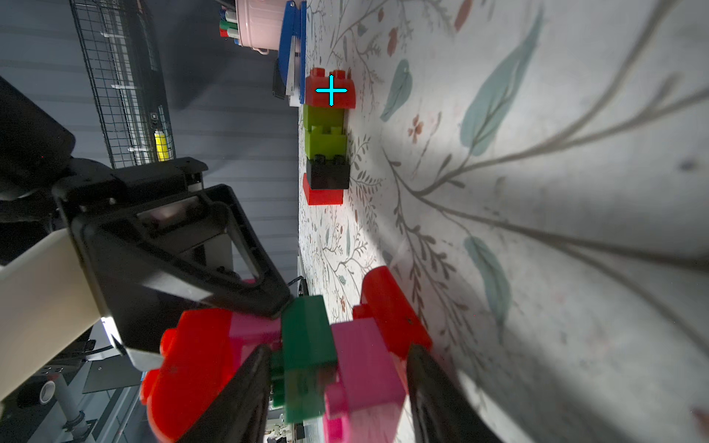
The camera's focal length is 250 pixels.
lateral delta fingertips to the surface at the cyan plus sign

I'd say 0.010 meters left.

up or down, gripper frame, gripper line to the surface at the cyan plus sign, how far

0.084 meters up.

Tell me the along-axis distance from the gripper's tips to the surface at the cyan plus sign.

Roughly 0.131 meters ahead of the tips.

